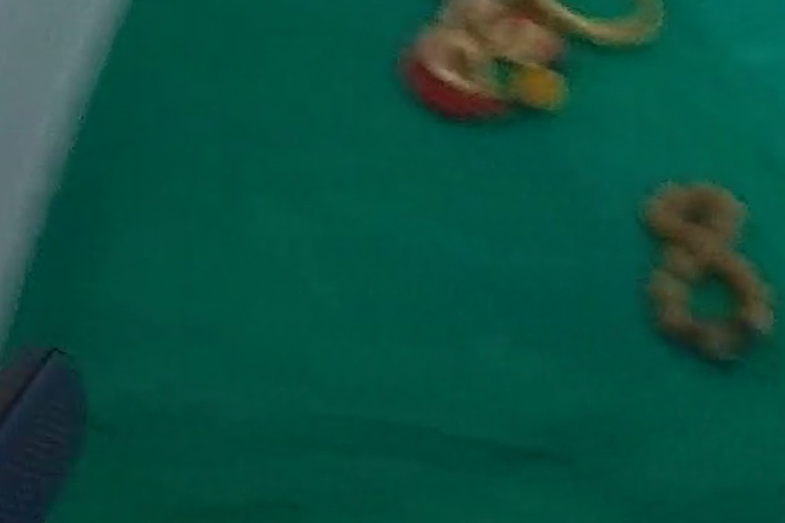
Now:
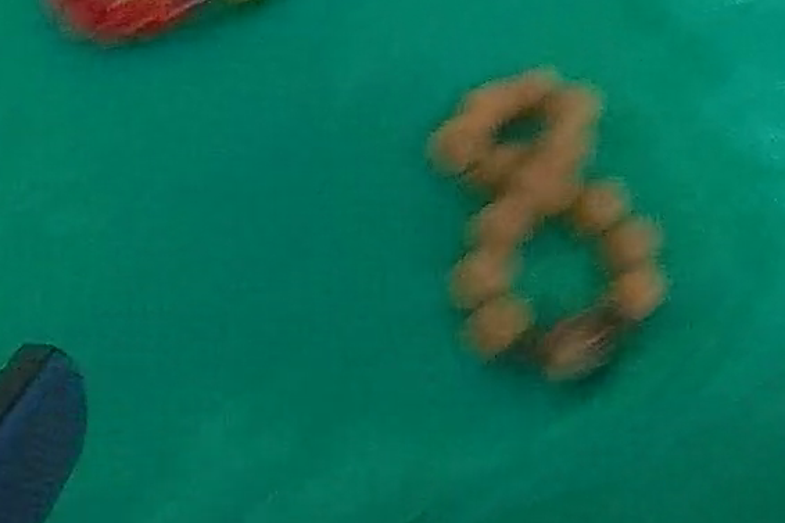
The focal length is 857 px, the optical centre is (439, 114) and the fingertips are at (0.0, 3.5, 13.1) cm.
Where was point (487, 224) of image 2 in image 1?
[670, 260]
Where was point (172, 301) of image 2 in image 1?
[480, 270]
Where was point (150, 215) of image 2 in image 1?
[470, 220]
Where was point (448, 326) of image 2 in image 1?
[642, 313]
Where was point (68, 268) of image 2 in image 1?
[416, 241]
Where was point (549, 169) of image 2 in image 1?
[710, 239]
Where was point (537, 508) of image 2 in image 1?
[687, 427]
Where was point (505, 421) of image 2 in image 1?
[673, 374]
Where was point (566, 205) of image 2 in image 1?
[718, 260]
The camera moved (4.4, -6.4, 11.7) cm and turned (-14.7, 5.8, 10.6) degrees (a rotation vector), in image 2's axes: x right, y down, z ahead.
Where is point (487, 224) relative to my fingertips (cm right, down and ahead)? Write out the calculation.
Same point in image 1: (670, 260)
Lens distortion: small
Without the rotation = (670, 260) rotated by (14.7, -5.8, -10.6) degrees = (580, 3)
Shift in y = 3 - 224 = -221 px
Pixels from centre = 3 - 114 = -111 px
Depth = (focal length * move down - pixels from centre * move ahead) / shift = (857 * (-6.4) - (-111) * 11.7) / (-221) = (-5484.8 - (-1298.7)) / (-221) = -4186.1 / (-221) = 18.9 cm
Right of the camera = (x - centre x) * depth / focal length = (487 - 439) * 18.9 / 857 = 1.1 cm
Down from the camera = (y - centre y) * depth / focal length = (224 - 114) * 18.9 / 857 = 2.4 cm
Offset = (right, down, depth) - fingertips = (1.1, 2.4, 18.9) - (0.0, 3.5, 13.1) = (1.1, -1.1, 5.8) cm
Between the fingers? no
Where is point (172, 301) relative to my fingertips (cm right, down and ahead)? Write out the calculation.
Same point in image 1: (480, 270)
Lens distortion: significant, but it mostly cancels in the depth
Without the rotation = (480, 270) rotated by (14.7, -5.8, -10.6) degrees = (401, 47)
Shift in y = 47 - 301 = -254 px
Pixels from centre = 47 - 114 = -67 px
Depth = (focal length * move down - pixels from centre * move ahead) / shift = (857 * (-6.4) - (-67) * 11.7) / (-254) = (-5484.8 - (-783.9)) / (-254) = -4700.9 / (-254) = 18.5 cm
Right of the camera ~ -6.1 cm
Down from the camera ~ 4.3 cm
Offset = (right, down, depth) - fingertips = (-6.1, 4.3, 18.5) - (0.0, 3.5, 13.1) = (-6.1, 0.8, 5.4) cm
Between the fingers? no
